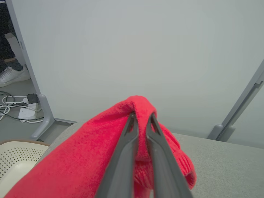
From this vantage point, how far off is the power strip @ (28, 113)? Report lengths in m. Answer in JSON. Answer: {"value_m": 0.907}
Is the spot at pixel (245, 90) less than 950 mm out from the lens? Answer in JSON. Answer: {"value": true}
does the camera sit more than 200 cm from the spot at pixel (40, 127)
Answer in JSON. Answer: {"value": false}
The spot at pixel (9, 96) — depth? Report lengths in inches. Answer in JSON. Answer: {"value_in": 40.8}
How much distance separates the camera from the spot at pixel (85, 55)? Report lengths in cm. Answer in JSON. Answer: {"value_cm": 55.3}
